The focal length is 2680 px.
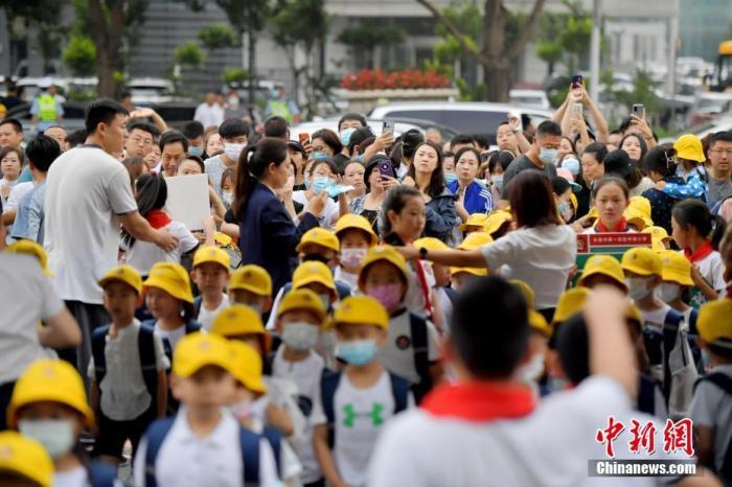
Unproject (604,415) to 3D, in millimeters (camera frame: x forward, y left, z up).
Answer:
(7387, -659, -475)

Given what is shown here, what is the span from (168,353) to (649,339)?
2.43 m

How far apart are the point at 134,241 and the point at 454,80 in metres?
63.3

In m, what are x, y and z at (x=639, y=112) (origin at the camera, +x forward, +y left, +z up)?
(27.27, -2.79, 1.34)

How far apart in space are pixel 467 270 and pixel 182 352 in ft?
17.2

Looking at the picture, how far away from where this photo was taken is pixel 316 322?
12.2 metres

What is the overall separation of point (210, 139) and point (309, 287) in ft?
42.3

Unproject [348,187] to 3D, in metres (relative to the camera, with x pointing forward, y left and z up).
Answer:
(17.44, 0.11, 0.36)

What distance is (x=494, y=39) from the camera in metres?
62.4

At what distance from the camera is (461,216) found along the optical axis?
19937 millimetres

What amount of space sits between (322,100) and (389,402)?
6101cm

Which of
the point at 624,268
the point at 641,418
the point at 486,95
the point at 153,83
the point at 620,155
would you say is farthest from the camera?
the point at 153,83

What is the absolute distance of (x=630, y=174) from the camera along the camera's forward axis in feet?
69.4

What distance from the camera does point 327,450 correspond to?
11.2 metres

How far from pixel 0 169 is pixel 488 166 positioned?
14.7 ft

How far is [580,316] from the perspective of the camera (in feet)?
31.3

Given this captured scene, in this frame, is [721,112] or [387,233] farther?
[721,112]

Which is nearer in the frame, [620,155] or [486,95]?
[620,155]

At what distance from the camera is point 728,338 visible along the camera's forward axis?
11.2 m

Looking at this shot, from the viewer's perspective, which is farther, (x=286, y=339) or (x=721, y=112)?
(x=721, y=112)

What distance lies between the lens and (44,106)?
5050 centimetres

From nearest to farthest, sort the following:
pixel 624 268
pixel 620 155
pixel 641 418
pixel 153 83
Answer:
1. pixel 641 418
2. pixel 624 268
3. pixel 620 155
4. pixel 153 83

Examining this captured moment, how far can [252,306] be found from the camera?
13.3 metres
